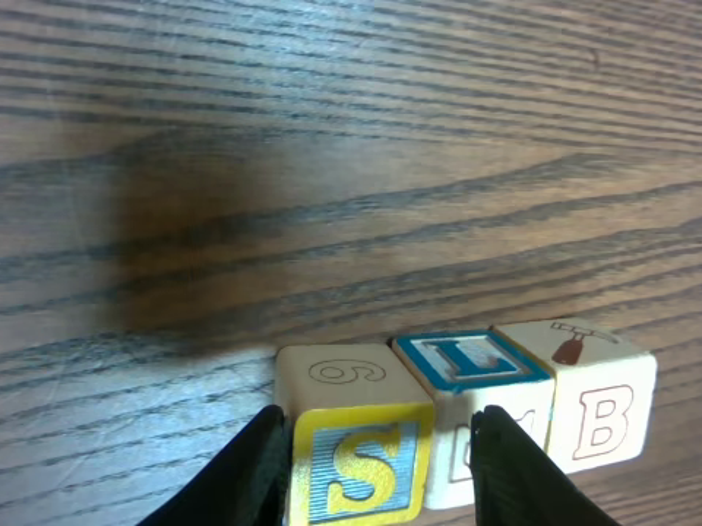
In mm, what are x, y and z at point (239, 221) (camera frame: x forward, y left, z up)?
(108, 25, 9)

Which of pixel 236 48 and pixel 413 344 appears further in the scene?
pixel 413 344

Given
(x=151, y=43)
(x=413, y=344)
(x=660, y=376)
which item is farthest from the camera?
(x=660, y=376)

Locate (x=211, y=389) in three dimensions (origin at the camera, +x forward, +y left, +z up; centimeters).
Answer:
(11.7, 3.4, -3.1)

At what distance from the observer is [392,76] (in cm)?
10.9

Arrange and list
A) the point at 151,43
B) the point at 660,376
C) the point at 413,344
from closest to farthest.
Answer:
the point at 151,43
the point at 413,344
the point at 660,376

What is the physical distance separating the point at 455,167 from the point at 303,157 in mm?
38

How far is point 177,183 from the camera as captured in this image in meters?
0.103

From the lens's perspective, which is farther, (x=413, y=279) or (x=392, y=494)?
(x=413, y=279)

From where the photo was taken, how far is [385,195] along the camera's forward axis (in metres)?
0.115

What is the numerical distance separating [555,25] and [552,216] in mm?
49

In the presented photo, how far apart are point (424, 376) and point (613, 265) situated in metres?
0.075

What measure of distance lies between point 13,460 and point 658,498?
8.17 inches

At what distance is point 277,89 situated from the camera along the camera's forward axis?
4.07 inches

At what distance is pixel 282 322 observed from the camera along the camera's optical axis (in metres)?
0.117

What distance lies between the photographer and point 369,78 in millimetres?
108

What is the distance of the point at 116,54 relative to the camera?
0.310ft

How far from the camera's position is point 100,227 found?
0.333 feet

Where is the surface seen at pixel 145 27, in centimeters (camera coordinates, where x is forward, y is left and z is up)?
(9.4, 4.0, 4.6)

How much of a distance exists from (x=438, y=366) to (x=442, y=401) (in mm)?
12

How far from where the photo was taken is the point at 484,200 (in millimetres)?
123

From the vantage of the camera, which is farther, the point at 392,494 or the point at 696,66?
the point at 696,66

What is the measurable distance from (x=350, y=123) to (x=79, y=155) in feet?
0.184
